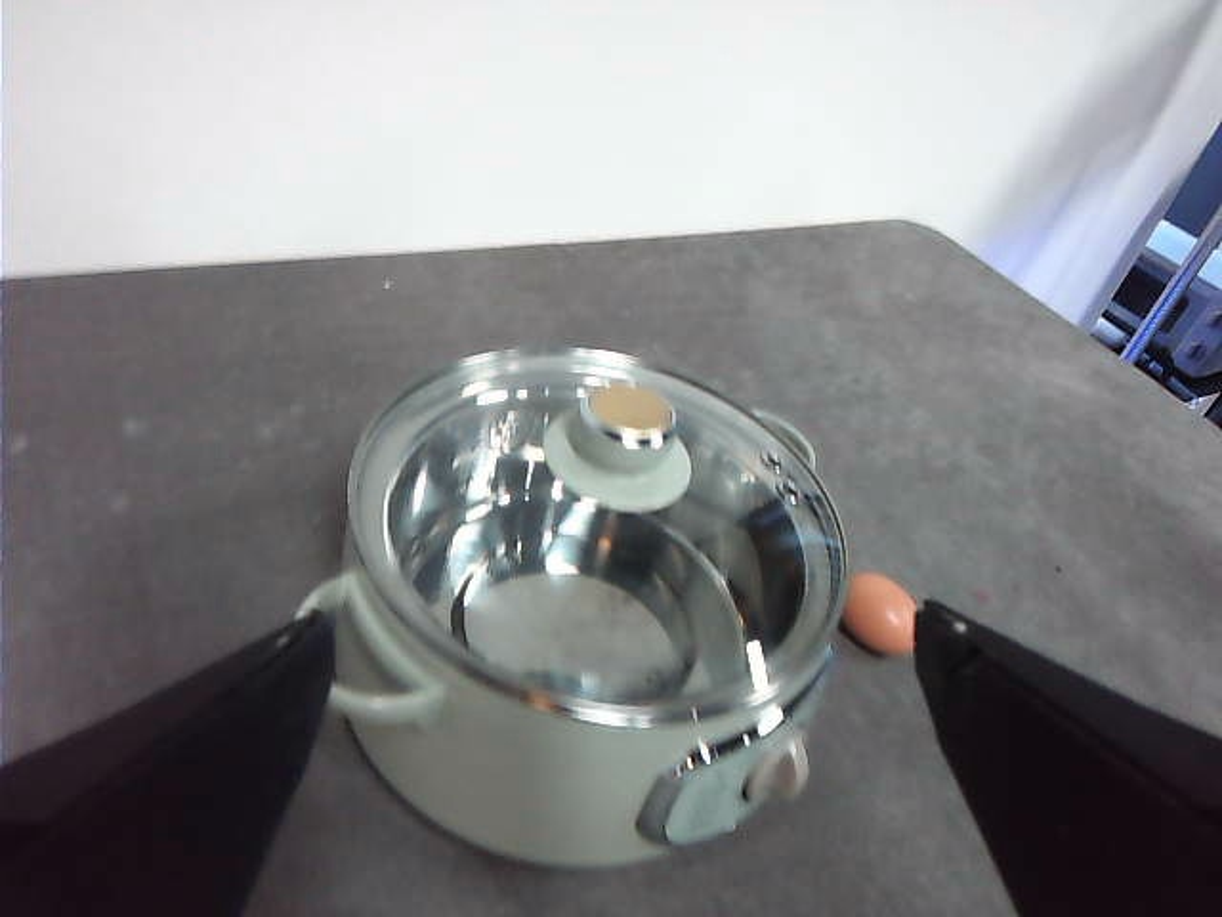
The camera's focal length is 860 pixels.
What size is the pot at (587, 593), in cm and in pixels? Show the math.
Real size ≈ 27.0 cm
Edge pixels: (519, 858), (622, 355)
Size in pixels = √((622 - 519)² + (858 - 355)²) = 513 px
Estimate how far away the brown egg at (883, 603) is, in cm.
55.4
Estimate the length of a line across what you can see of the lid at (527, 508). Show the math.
Real size ≈ 23.4 cm
Edge pixels: (361, 443), (828, 628)
Size in pixels = √((828 - 361)² + (628 - 443)²) = 502 px
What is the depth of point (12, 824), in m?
0.073
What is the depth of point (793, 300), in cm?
91.7
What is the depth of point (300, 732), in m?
0.118
